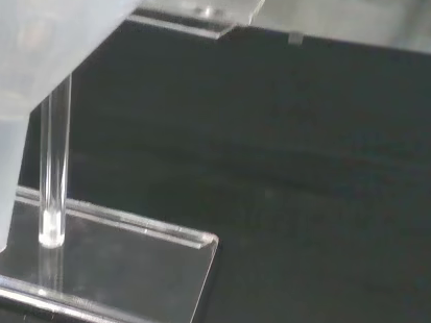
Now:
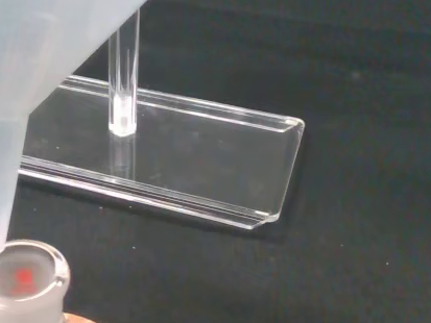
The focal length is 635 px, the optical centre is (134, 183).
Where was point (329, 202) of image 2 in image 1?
[235, 318]
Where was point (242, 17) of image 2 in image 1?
[172, 132]
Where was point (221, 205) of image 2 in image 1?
[137, 318]
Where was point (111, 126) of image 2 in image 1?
[40, 237]
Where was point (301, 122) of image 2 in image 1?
[215, 239]
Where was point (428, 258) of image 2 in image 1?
out of view
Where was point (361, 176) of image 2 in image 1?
[266, 293]
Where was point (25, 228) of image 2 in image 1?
out of view
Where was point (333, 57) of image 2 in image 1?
[250, 176]
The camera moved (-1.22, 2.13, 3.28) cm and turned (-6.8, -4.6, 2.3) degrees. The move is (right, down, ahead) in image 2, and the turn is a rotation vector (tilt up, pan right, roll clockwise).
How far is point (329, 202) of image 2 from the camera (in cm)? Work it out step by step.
Match in image 1: (235, 318)
Lens distortion: small
With the camera's turn undone = (235, 318) rotated by (6.8, 4.6, -2.3) degrees = (290, 237)
Parallax in x = 290 - 329 = -39 px
Pixels from centre = 290 - 134 = 156 px
Depth = (focal length · move right - pixels from centre · move ahead) / parallax = (635 · (-1.22) - 156 · 3.28) / (-39) = (-774.7 - 511.68) / (-39) = -1286.38 / (-39) = 33.0 cm
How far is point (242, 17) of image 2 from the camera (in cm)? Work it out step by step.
Match in image 1: (172, 132)
Lens distortion: small
With the camera's turn undone = (172, 132) rotated by (6.8, 4.6, -2.3) degrees = (221, 52)
Parallax in y = 52 - 17 = 35 px
Pixels from centre = 52 - 183 = -131 px
Depth = (focal length · move down - pixels from centre · move ahead) / parallax = (635 · 2.13 - (-131) · 3.28) / 35 = (1352.55 - (-429.68)) / 35 = 1782.23 / 35 = 50.9 cm
